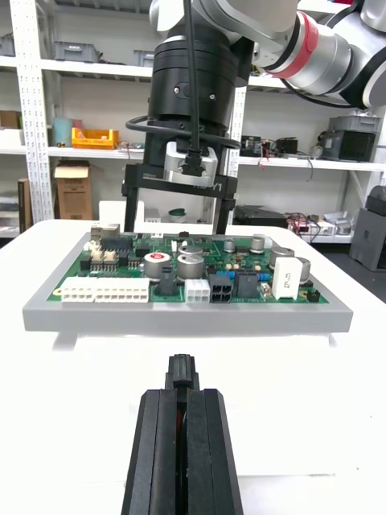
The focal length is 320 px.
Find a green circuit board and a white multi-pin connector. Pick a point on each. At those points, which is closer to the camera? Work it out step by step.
Green circuit board: pixel (213, 253), depth ≈ 28.7 cm
White multi-pin connector: pixel (193, 290), depth ≈ 19.9 cm
Compare the depths: 19.9 < 28.7
Closer to the camera: white multi-pin connector
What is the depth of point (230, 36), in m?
0.311
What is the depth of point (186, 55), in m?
0.287
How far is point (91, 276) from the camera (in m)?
0.228
